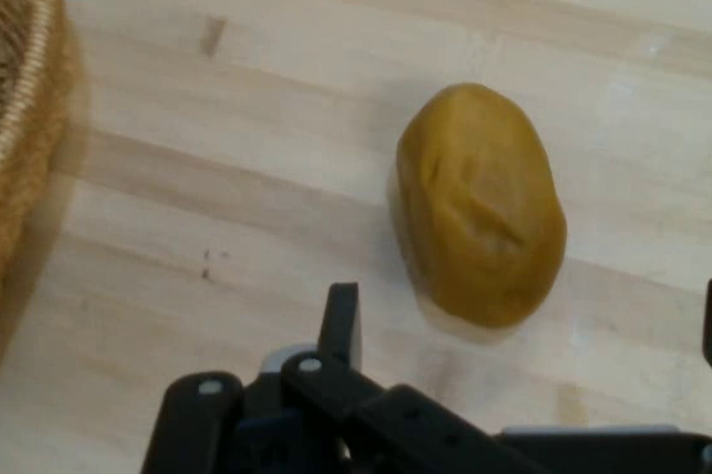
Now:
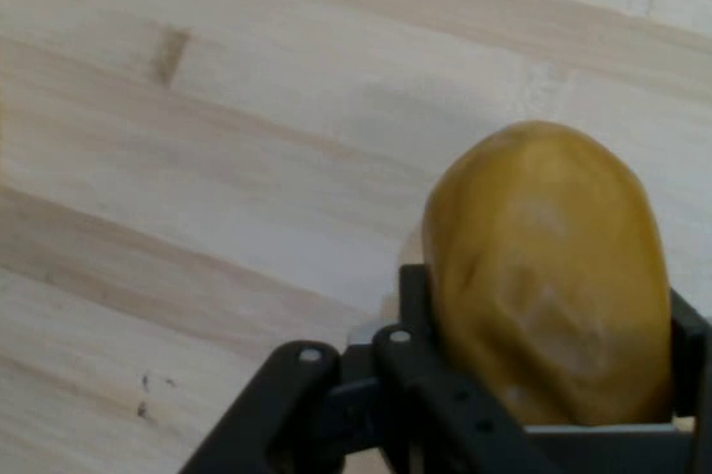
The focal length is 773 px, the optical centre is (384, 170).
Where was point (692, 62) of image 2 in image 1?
[584, 27]
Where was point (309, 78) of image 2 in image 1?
[314, 48]
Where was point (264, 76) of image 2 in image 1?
[282, 48]
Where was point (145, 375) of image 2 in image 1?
[207, 251]
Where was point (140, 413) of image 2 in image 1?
[204, 276]
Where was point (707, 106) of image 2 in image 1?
[595, 56]
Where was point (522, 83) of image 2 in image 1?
[466, 46]
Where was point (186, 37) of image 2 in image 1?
[223, 23]
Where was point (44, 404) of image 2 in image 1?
[134, 274]
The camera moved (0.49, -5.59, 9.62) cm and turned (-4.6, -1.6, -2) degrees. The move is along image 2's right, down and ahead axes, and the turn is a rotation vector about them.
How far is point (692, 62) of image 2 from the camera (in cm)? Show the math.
In image 1: (584, 27)
Lens distortion: small
With the camera's turn undone = (584, 27) rotated by (4.6, 1.6, 2) degrees = (617, -32)
Disparity in y = -32 − 62 = -94 px
Pixels from centre = -32 − 170 = -202 px
Depth = (focal length × move down − pixels from centre × move ahead) / disparity = (773 × (-5.59) − (-202) × 9.62) / (-94) = (-4321.07 − (-1943.24)) / (-94) = -2377.83 / (-94) = 25.3 cm
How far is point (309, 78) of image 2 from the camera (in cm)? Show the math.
In image 1: (314, 48)
Lens distortion: small
With the camera's turn undone = (314, 48) rotated by (4.6, 1.6, 2) degrees = (340, -18)
Disparity in y = -18 − 78 = -96 px
Pixels from centre = -18 − 170 = -188 px
Depth = (focal length × move down − pixels from centre × move ahead) / disparity = (773 × (-5.59) − (-188) × 9.62) / (-96) = (-4321.07 − (-1808.56)) / (-96) = -2512.51 / (-96) = 26.2 cm
